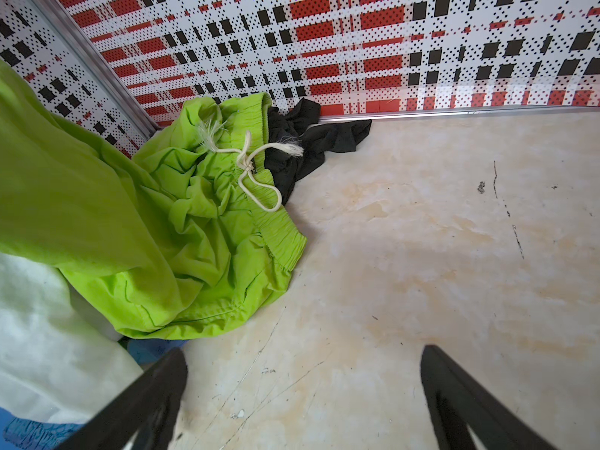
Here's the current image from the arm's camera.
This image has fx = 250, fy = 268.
**Question:** Is a leftward sweep from the image centre the one that risks meeting the cloth seen at x=23, y=352?
**Answer:** yes

**Question:** Which half of the photo, left or right, would you crop off to get rid of the part of the cloth seen at x=23, y=352?
**Answer:** left

